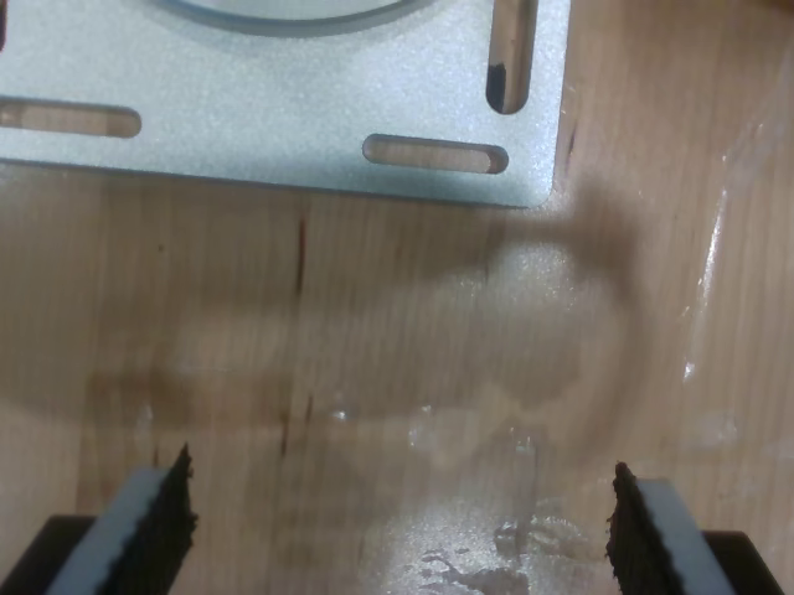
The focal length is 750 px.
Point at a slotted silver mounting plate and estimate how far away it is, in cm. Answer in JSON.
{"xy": [268, 108], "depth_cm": 15.9}
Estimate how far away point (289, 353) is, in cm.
17.0
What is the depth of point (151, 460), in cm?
16.9
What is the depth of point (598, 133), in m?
0.17
